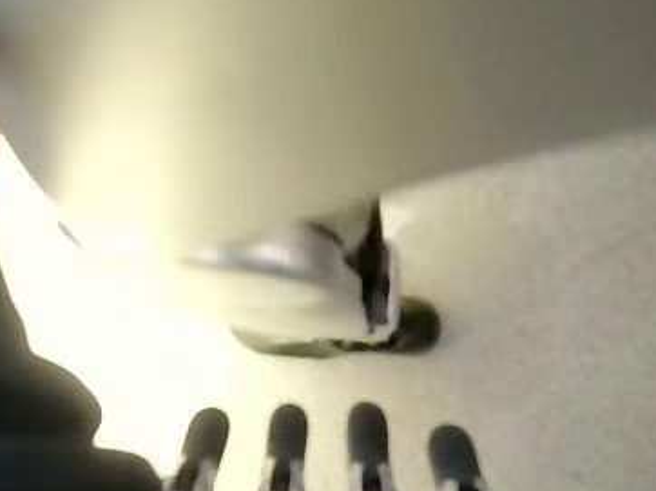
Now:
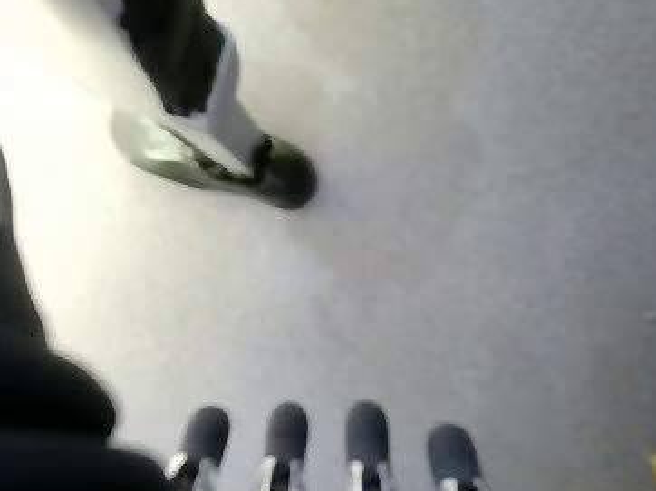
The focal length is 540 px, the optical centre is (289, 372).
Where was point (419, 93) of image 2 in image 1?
[569, 209]
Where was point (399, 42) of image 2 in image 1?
[536, 169]
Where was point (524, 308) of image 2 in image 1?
out of view
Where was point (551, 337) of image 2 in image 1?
out of view
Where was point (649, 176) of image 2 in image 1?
out of view
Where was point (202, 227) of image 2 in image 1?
[386, 394]
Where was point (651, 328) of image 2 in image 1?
out of view
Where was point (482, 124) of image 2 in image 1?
[641, 221]
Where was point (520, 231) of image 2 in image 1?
out of view
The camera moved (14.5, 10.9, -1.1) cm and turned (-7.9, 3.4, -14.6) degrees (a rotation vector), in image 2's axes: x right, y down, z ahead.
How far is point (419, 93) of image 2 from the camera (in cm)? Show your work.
Match in image 1: (569, 209)
Lens distortion: small
Corrected for the turn = (569, 209) rotated by (7.9, -3.4, 14.6) degrees = (582, 206)
Shift in x = 582 - 419 = 163 px
Pixels from centre = 582 - 289 = 293 px
Depth = (focal length · move right - pixels from centre · move ahead) / shift = (540 · 14.5 - 293 · (-1.1)) / 163 = (7830 - (-322.3)) / 163 = 8152.3 / 163 = 50.0 cm
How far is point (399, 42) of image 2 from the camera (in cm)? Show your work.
Match in image 1: (536, 169)
Lens distortion: small
Corrected for the turn = (536, 169) rotated by (7.9, -3.4, 14.6) degrees = (564, 156)
Shift in x = 564 - 399 = 165 px
Pixels from centre = 564 - 289 = 275 px
Depth = (focal length · move right - pixels from centre · move ahead) / shift = (540 · 14.5 - 275 · (-1.1)) / 165 = (7830 - (-302.5)) / 165 = 8132.5 / 165 = 49.3 cm
